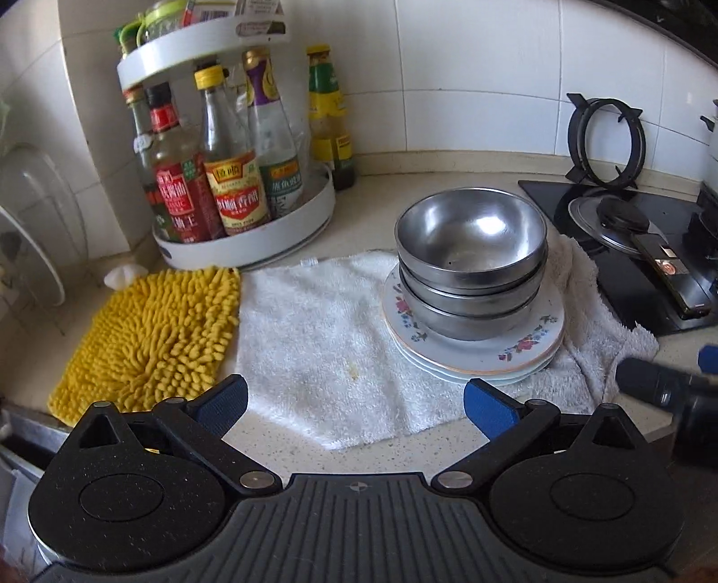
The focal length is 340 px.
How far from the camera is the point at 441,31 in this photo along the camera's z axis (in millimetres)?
357

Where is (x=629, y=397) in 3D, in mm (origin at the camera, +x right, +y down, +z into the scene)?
(216, 75, 194)

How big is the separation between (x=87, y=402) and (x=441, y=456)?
337 mm

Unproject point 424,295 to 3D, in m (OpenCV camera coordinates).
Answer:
(0.046, -0.005, 0.230)

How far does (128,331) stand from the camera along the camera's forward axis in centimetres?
33.1

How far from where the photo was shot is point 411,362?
0.249 m

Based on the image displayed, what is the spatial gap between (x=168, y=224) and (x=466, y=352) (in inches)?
15.73

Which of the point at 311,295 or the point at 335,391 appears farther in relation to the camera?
the point at 311,295

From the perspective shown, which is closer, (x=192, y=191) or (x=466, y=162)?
(x=192, y=191)

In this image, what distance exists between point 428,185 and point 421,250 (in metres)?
0.278

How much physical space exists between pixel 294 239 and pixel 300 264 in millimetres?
41

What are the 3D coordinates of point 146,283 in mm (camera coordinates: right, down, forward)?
(-288, -28, 390)

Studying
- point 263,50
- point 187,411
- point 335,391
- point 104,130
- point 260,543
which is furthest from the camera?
point 104,130

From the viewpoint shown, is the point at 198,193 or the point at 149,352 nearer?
the point at 149,352

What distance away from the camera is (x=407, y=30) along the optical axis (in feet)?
1.186

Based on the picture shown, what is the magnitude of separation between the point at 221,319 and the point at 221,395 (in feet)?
0.760

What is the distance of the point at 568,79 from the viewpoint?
0.371 metres

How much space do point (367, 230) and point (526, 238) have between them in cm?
22.1

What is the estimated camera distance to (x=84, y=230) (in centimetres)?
39.4

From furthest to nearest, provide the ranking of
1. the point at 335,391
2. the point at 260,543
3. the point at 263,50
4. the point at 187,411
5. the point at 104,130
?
the point at 104,130, the point at 263,50, the point at 335,391, the point at 187,411, the point at 260,543

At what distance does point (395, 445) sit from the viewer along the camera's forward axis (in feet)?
0.694

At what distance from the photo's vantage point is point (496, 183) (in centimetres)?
48.8

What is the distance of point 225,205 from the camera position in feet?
1.180
